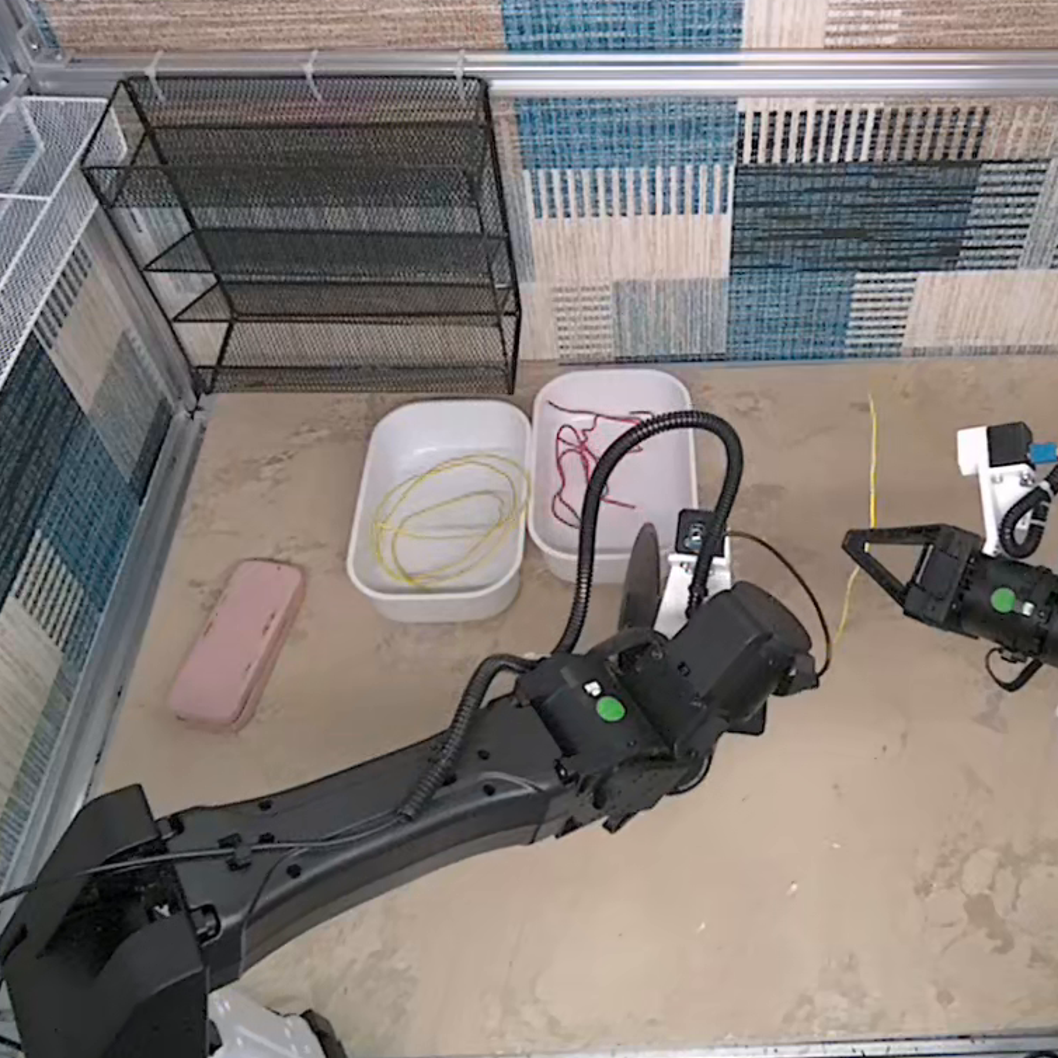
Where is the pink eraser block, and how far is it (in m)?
(225, 672), 0.955 m
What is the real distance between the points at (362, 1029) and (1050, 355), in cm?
101.2
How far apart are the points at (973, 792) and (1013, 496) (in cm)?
32.3
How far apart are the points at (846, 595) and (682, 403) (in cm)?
39.6
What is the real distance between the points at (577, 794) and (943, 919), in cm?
45.8
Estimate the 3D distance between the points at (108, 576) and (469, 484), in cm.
38.6
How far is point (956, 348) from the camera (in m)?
1.281
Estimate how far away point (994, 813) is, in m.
0.901
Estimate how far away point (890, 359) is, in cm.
127.8
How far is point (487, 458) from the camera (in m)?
1.080
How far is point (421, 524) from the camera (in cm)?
109.9
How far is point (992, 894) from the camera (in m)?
0.857
